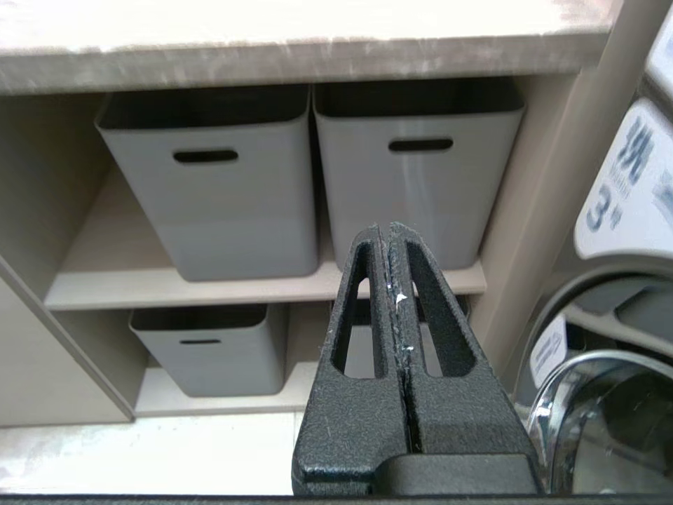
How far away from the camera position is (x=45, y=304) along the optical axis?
2.398ft

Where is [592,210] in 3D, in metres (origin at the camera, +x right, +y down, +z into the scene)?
(0.231, -0.039, 0.403)

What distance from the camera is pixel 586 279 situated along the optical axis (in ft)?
1.405

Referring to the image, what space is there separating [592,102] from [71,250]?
823mm

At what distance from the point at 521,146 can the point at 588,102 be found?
122 millimetres

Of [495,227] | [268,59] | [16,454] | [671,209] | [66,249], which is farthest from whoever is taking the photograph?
[16,454]

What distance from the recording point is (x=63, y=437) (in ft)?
3.370

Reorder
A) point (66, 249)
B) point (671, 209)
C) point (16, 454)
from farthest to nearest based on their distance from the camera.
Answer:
point (16, 454) → point (66, 249) → point (671, 209)

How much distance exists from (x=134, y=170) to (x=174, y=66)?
0.681 ft

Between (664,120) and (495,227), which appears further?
(495,227)

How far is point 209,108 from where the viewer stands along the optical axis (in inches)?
28.19

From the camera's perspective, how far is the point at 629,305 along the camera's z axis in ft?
1.264

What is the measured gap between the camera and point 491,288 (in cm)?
70.2

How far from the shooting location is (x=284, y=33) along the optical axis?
39.0 centimetres

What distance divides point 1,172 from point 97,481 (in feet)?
2.215

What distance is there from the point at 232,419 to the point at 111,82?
0.831 m

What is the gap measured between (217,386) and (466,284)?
592 millimetres

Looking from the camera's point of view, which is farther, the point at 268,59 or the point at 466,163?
the point at 466,163

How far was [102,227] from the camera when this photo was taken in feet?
2.780

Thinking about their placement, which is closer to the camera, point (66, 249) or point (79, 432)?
point (66, 249)

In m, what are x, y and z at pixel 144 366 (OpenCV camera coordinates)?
(-0.453, 0.267, 1.075)

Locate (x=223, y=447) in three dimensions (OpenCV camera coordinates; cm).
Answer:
(-24.8, 42.8, 100.1)

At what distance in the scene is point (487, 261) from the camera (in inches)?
28.11
